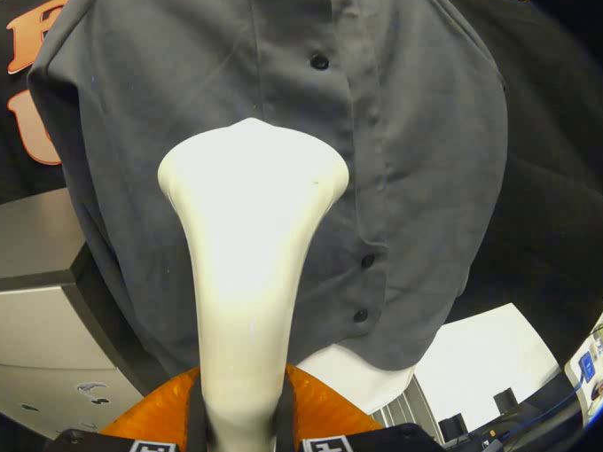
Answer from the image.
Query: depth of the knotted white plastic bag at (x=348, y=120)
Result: I can't see the knotted white plastic bag here.
Query: What depth does the camera see the dark grey button-front shirt at (x=198, y=79) at?
Result: Around 184 millimetres
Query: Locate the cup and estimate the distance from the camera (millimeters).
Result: I can't tell, because I don't see any cup.
